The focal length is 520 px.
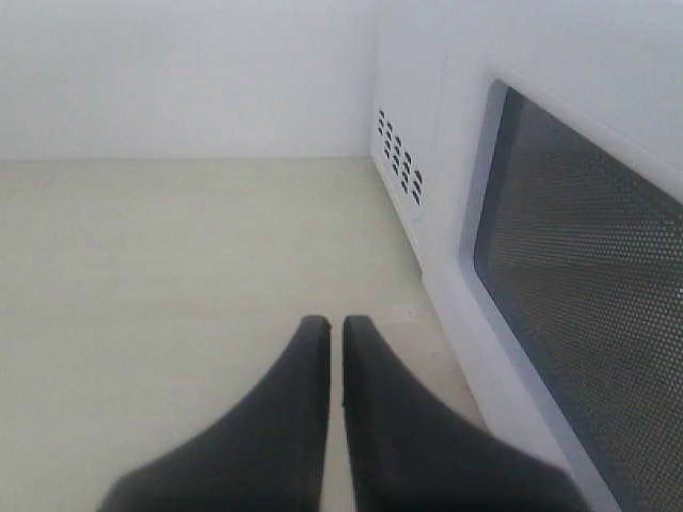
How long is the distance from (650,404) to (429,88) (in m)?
0.275

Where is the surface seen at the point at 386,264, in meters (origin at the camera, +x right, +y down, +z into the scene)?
(0.043, 0.029, 0.477)

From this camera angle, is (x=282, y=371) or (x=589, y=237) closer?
(x=282, y=371)

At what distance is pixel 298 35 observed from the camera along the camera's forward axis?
575mm

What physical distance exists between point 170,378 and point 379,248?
0.741 feet

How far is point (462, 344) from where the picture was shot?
1.205ft

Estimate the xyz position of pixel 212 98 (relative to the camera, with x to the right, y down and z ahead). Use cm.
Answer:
(-14.5, -15.3, 60.3)

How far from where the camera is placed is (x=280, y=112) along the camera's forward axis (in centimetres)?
62.1

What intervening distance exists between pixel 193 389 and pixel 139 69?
0.381 m

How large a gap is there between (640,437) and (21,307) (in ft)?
1.384

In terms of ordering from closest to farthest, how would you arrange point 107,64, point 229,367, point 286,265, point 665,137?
point 665,137 → point 229,367 → point 286,265 → point 107,64

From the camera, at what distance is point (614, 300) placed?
22.3 centimetres

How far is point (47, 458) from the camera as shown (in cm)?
30.4

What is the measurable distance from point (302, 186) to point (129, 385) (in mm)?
317

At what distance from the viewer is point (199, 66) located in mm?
581

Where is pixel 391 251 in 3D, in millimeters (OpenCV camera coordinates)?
(49, 18, 497)

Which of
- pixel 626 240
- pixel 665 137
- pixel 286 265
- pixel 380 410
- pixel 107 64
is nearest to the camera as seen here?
pixel 380 410

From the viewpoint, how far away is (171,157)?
2.101 feet

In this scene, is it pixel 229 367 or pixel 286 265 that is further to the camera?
pixel 286 265

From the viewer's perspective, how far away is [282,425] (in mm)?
69

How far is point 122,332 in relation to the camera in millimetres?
396

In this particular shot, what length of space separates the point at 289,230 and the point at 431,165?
0.175 m
